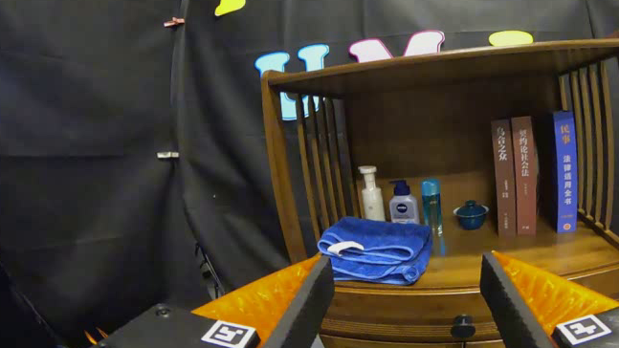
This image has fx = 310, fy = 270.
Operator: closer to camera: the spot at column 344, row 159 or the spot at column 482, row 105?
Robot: The spot at column 482, row 105.
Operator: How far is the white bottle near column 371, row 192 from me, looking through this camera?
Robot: Approx. 65.3 centimetres.
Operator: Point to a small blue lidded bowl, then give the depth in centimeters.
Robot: column 471, row 214, 58.8 centimetres
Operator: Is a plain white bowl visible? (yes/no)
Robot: No.
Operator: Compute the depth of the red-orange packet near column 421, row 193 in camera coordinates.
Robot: The camera can't see the red-orange packet from here.
